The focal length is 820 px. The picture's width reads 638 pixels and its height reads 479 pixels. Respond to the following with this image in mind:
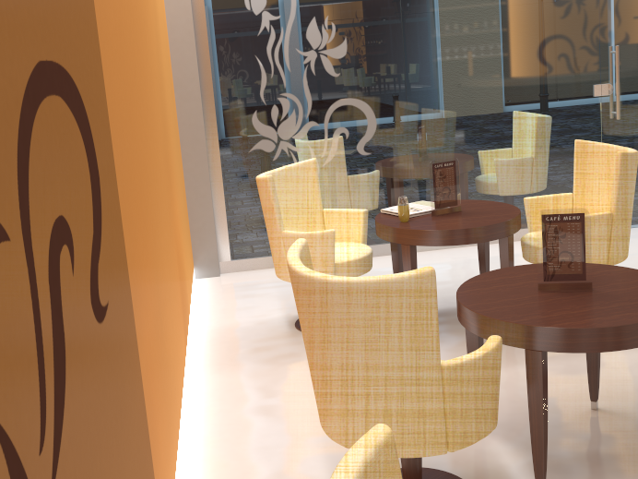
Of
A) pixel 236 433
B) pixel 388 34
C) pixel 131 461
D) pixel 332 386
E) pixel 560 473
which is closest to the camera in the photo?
pixel 131 461

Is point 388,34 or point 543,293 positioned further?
point 388,34

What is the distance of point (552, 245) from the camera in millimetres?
3302

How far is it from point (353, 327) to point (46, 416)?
149 centimetres

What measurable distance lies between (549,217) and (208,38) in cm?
379

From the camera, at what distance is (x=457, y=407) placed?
275cm

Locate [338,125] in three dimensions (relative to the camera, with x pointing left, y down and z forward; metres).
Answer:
(-0.16, -0.91, 6.56)

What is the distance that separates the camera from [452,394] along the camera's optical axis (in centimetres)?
272

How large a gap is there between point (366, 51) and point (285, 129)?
2.94 ft

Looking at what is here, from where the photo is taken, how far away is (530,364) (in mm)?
3010

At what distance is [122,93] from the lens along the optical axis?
2740 millimetres

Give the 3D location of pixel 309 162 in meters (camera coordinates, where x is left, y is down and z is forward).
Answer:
(0.06, -0.51, 5.41)

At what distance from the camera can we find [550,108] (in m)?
6.75

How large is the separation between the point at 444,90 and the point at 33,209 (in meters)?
5.61

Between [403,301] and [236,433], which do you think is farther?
[236,433]

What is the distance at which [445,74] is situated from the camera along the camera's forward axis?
658cm

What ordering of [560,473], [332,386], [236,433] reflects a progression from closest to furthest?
[332,386], [560,473], [236,433]

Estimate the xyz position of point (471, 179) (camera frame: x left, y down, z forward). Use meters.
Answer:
(-1.27, -0.50, 6.80)

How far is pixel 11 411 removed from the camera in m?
1.09

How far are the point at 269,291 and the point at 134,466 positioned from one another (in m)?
3.91

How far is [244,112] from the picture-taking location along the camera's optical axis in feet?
21.1

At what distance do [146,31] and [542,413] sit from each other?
2.58m

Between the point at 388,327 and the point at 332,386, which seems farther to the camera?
the point at 332,386
